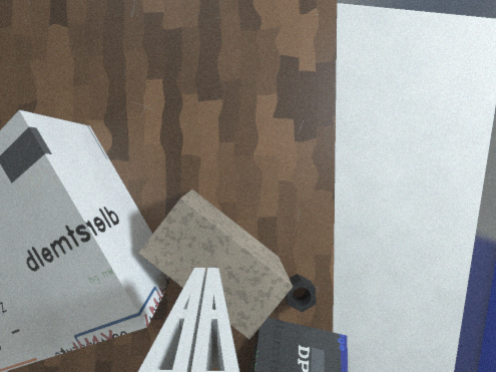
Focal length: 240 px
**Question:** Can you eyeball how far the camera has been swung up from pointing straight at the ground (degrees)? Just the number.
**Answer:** 8

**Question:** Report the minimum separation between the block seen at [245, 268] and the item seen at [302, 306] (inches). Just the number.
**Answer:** 0.6

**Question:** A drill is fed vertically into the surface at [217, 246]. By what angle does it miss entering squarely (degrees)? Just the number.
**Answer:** 0

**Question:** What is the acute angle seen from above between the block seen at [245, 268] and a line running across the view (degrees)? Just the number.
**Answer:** 38

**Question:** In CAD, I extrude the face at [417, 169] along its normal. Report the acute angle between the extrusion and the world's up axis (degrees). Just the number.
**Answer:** 0

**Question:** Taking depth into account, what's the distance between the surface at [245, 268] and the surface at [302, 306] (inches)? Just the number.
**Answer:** 2.5

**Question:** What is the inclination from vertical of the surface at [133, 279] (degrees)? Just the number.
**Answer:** 0

